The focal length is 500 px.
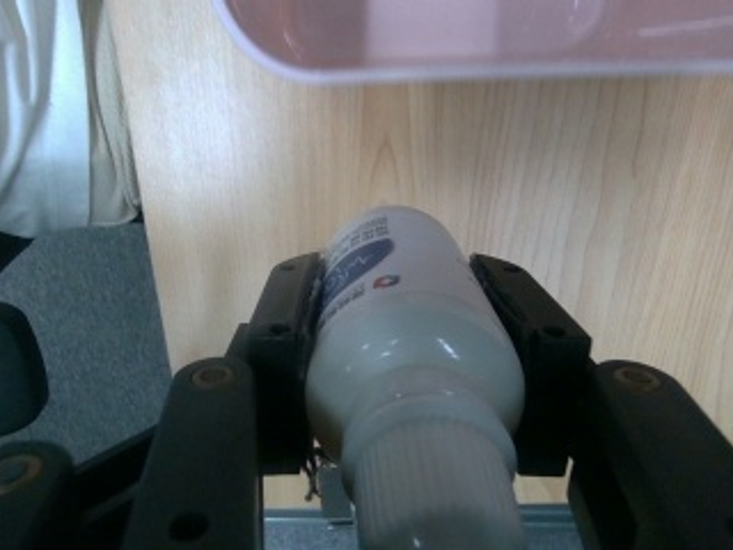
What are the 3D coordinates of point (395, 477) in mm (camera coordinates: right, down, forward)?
(3, 23, 57)

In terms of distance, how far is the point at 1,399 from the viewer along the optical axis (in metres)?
0.281

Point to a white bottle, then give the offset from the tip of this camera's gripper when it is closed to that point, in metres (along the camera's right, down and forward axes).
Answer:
[411,344], offset (0.002, 0.003, -0.042)

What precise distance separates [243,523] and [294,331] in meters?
0.032

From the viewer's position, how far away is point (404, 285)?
78mm

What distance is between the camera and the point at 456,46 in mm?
232

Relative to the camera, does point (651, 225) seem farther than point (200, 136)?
Yes

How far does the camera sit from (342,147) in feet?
0.813

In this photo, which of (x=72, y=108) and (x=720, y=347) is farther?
(x=720, y=347)

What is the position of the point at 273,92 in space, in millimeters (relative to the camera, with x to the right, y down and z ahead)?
(-44, -87, 236)

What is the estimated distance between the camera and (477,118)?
24.6 cm

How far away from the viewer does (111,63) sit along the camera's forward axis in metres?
0.255

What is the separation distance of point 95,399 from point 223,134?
989 millimetres

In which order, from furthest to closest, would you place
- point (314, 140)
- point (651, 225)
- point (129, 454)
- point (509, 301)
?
point (651, 225), point (314, 140), point (509, 301), point (129, 454)

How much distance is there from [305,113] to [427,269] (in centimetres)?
18.0

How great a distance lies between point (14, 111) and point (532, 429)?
28.7 centimetres

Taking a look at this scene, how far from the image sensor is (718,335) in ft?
0.995

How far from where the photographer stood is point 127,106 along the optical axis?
0.235 metres
